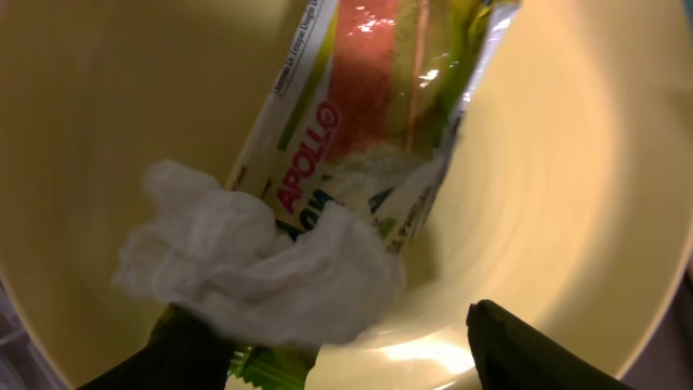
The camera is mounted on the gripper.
[request] how far away is the yellow plate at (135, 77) from the camera in this shot
Answer in centimeters. Round it.
[reply] 9 centimeters
[request] Must the jaws be moved left so they line up with the yellow plate?
[reply] Yes
